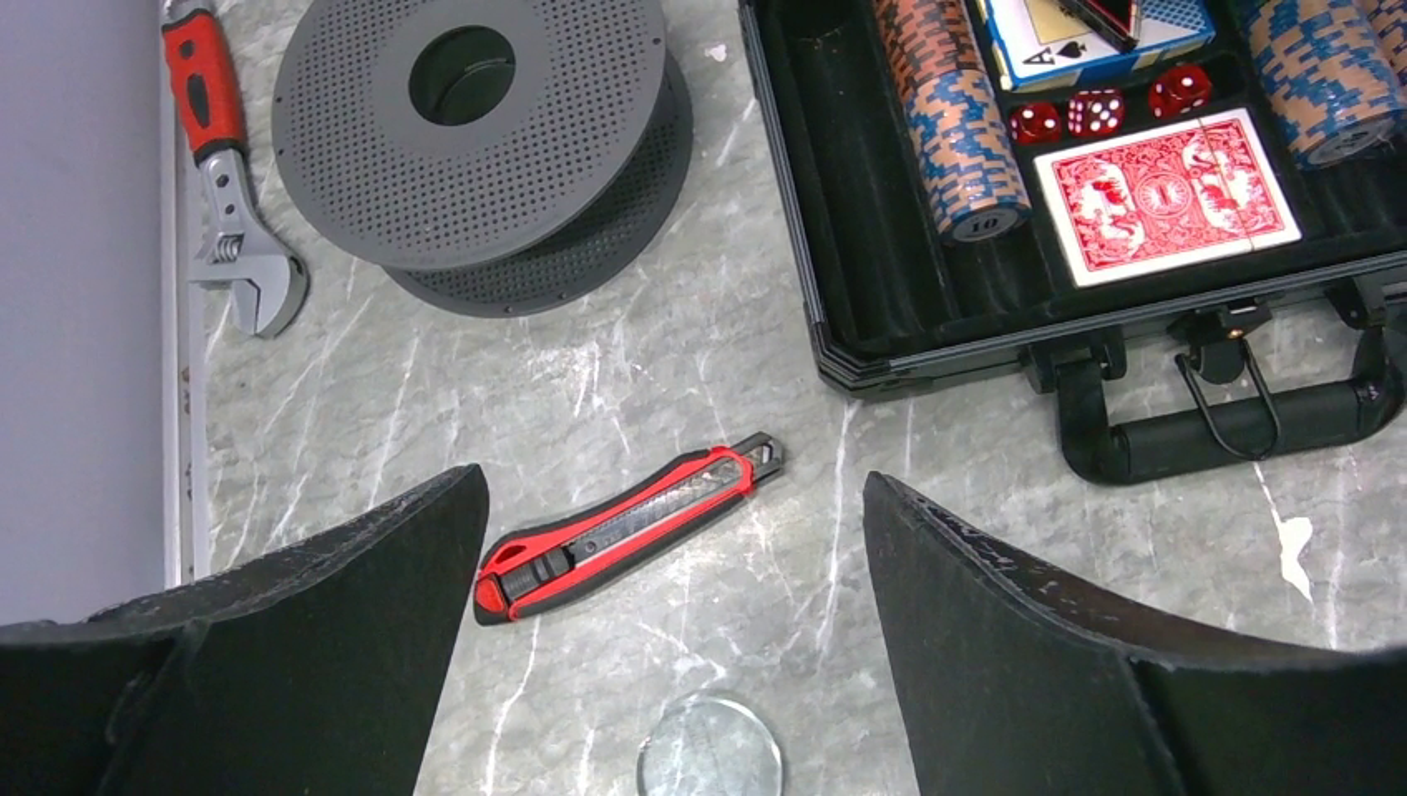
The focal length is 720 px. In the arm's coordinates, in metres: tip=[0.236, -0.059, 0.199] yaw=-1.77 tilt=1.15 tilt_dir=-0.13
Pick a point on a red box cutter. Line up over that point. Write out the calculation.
Red box cutter: at (628, 526)
Spot straight below the gripper: (751, 544)
Gap right in the image ~ -0.055 m
Gap up in the image ~ 0.007 m
Image right, in the arm's axes = (cos(yaw), sin(yaw)) = (cos(-1.77), sin(-1.77)) = (-0.198, -0.980)
Image up, in the arm's axes = (-sin(yaw), cos(yaw)) = (0.980, -0.198)
Move = gap right * image right + gap up * image up = -0.055 * (-0.198, -0.980) + 0.007 * (0.980, -0.198) = (0.018, 0.053) m
Target = tip + move = (0.236, -0.059) + (0.018, 0.053) = (0.254, -0.006) m
Distance to move = sqrt(0.018**2 + 0.053**2) = 0.056 m
Lined up before moving (within 0.02 m)? 0.056 >= 0.02, so no
